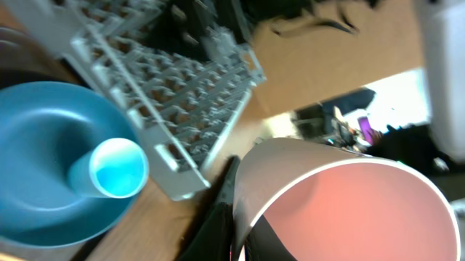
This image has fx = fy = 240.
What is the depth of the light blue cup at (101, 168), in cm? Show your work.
Physical size ≈ 10.2 cm
Edges: (70, 168), (147, 168)
Size in pixels = 147 - 70 = 77 px
Distance = focal length × physical size / size in pixels = 240 × 10.2 / 77 = 31.8 cm
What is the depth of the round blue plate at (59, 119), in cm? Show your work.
Physical size ≈ 19.7 cm
Edges: (68, 84), (68, 244)
Size in pixels = 244 - 84 = 160 px
Distance = focal length × physical size / size in pixels = 240 × 19.7 / 160 = 29.6 cm
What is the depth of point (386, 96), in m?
3.40
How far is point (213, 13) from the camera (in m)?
0.19
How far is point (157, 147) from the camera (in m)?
0.39
